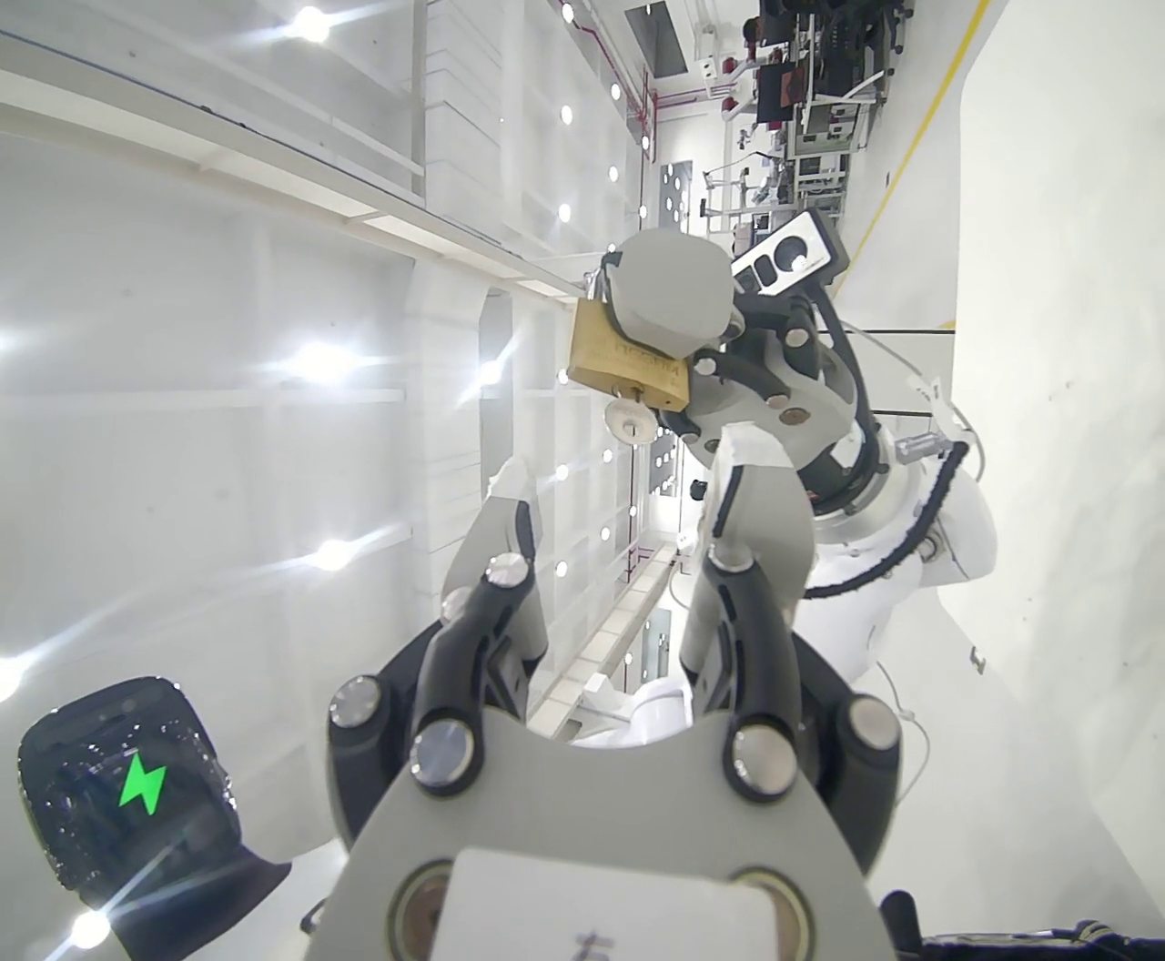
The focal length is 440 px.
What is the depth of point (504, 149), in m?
4.155
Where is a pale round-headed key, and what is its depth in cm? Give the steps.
Pixel: (633, 421)
Edges: (605, 414), (657, 432)
Size in the image = √((657 − 605)² + (432 − 414)²) = 55 px
Real size ≈ 2.3 cm
Depth = focal length × real size / size in the image = 440 × 2.3 / 55 = 18.4 cm
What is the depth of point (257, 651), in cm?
293.1
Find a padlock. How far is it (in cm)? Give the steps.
Pixel: (619, 359)
Edges: (570, 337), (688, 373)
Size in the image = √((688 − 570)² + (373 − 337)²) = 123 px
Real size ≈ 5.0 cm
Depth = focal length × real size / size in the image = 440 × 5.0 / 123 = 17.9 cm
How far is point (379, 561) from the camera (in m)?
3.738
